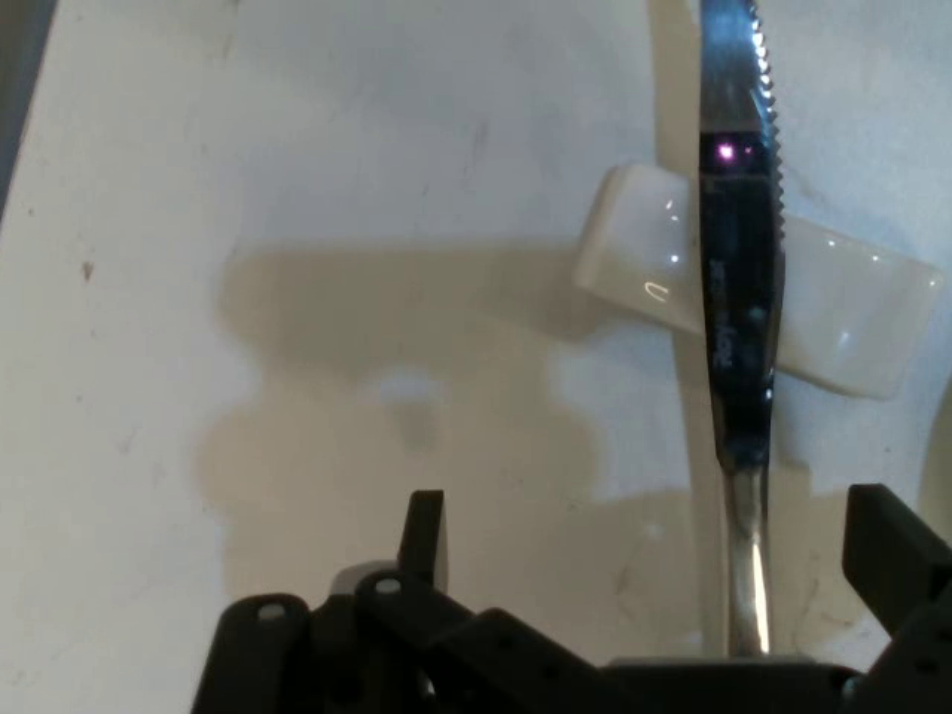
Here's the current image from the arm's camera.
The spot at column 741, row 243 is 1.8 cm above the tabletop.
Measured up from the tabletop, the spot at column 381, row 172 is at 0.0 cm.
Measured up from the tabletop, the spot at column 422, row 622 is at 11.0 cm.
